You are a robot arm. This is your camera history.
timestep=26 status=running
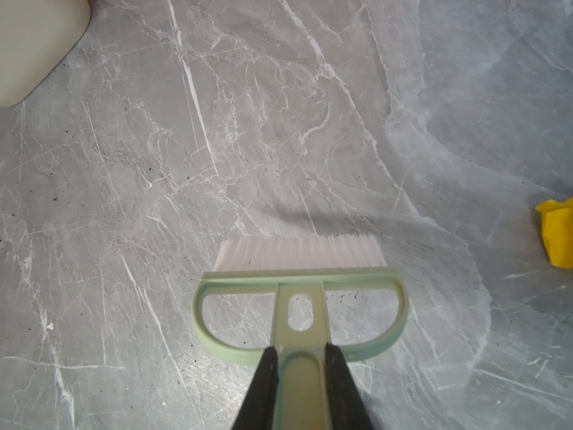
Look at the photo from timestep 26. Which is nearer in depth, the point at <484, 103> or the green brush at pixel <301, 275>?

The green brush at pixel <301, 275>

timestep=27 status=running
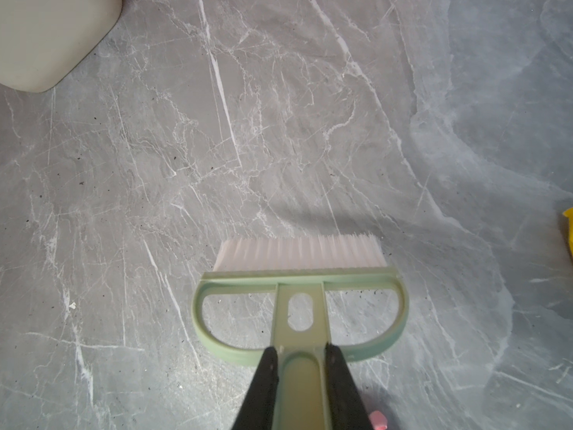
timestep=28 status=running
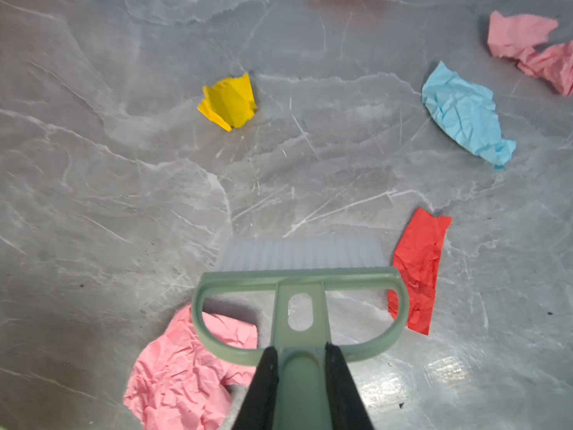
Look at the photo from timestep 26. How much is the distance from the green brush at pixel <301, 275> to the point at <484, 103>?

19.8 cm

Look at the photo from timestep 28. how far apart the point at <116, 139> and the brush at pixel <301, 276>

27.9 cm

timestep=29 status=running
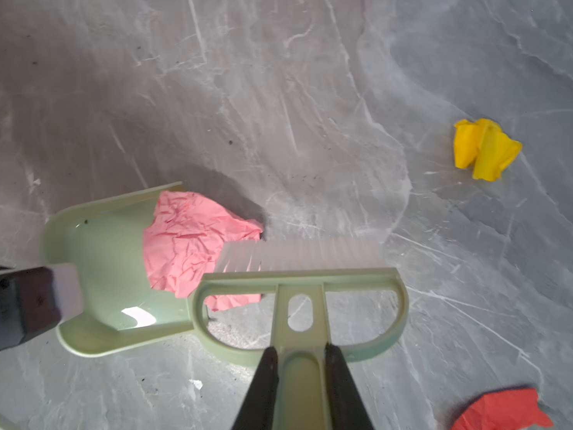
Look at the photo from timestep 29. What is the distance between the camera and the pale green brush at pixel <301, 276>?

12.3 cm

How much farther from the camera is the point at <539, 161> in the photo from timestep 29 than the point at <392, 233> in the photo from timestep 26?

3.2 cm

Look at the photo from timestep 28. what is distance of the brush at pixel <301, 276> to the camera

12.1 cm

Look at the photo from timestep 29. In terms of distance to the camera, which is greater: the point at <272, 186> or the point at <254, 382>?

The point at <272, 186>

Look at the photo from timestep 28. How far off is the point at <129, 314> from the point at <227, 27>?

29.5 cm

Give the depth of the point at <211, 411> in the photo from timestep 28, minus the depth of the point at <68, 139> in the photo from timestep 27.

-9.1 cm

